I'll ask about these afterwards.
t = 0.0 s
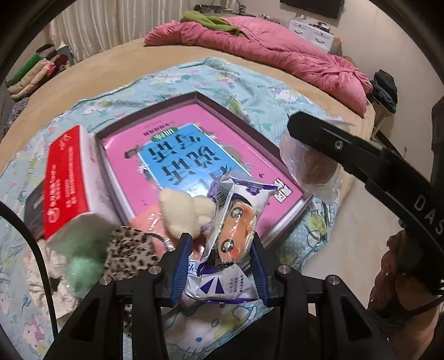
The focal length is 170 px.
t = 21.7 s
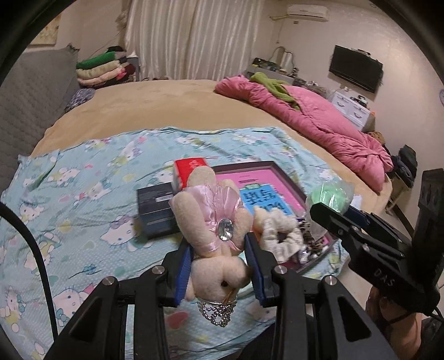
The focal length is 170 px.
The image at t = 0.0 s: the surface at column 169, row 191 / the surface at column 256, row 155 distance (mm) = 160
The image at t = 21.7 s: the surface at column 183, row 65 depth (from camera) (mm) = 2152
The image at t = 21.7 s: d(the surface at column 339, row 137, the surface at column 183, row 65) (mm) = 2600
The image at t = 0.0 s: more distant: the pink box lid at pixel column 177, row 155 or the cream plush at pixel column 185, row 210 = pink box lid
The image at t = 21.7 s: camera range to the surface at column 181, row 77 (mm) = 2296
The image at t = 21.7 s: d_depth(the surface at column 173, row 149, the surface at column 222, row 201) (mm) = 399
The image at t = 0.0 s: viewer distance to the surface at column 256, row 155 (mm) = 268
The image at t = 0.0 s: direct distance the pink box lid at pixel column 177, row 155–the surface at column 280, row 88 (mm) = 369
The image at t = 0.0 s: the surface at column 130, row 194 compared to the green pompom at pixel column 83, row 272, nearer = green pompom at pixel column 83, row 272
